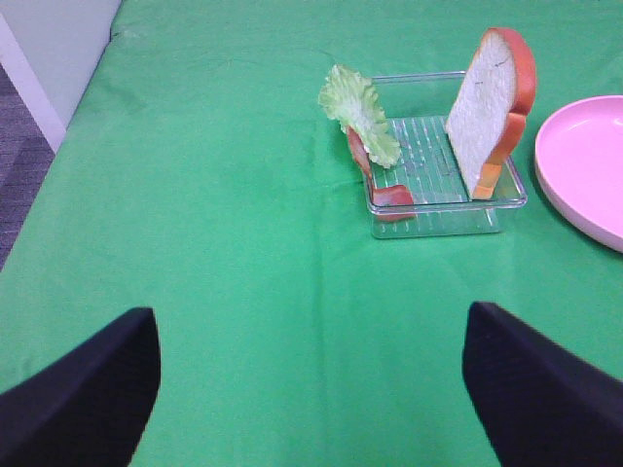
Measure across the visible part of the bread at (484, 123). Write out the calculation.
Real size ≈ 13.7 cm
Endpoints: (462, 178), (521, 37)
Size in pixels = sqrt((521 - 462)^2 + (178 - 37)^2) = 153 px
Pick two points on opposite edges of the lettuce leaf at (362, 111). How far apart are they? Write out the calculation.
Real size ≈ 10.3 cm
Endpoints: (327, 76), (399, 148)
Size in pixels = sqrt((399 - 327)^2 + (148 - 76)^2) = 102 px
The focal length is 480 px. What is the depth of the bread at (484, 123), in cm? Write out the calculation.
Distance from the camera = focal length * real size / size in pixels = 480 * 13.7 / 153 = 43.0 cm
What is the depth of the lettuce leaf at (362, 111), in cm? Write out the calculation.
Distance from the camera = focal length * real size / size in pixels = 480 * 10.3 / 102 = 48.5 cm
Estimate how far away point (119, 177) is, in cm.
50.7
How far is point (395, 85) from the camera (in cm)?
52.8
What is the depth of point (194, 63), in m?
0.641
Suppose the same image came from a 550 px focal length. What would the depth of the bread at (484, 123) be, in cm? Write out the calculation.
Distance from the camera = focal length * real size / size in pixels = 550 * 13.7 / 153 = 49.2 cm
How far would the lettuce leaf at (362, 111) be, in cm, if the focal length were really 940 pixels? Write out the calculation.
Distance from the camera = focal length * real size / size in pixels = 940 * 10.3 / 102 = 94.9 cm
